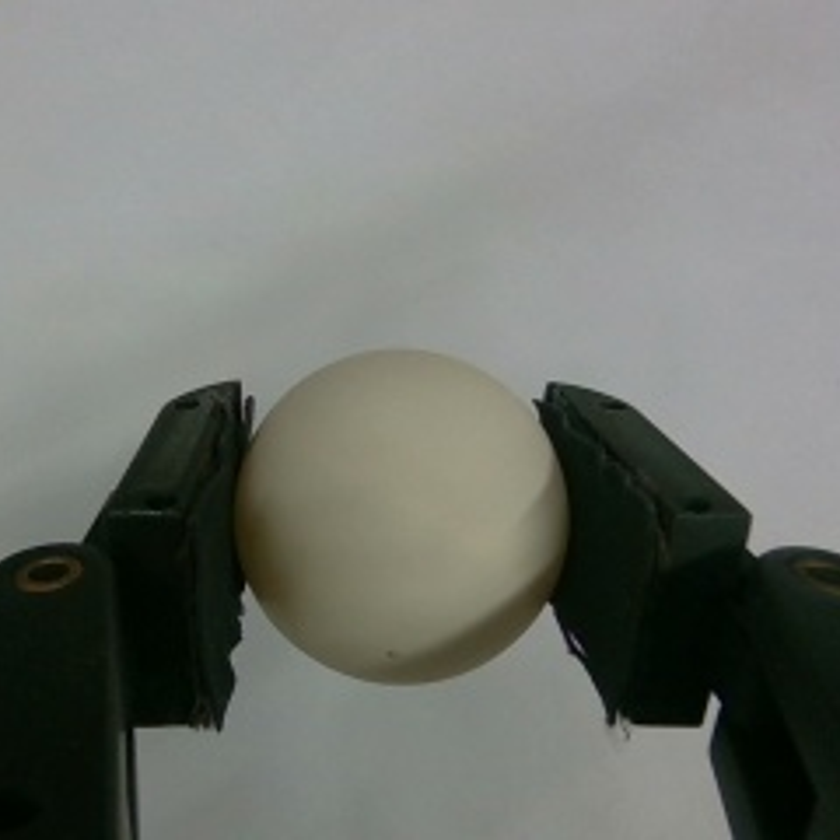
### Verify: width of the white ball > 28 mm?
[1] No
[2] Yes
[2]

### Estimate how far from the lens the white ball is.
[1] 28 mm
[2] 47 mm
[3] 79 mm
[3]

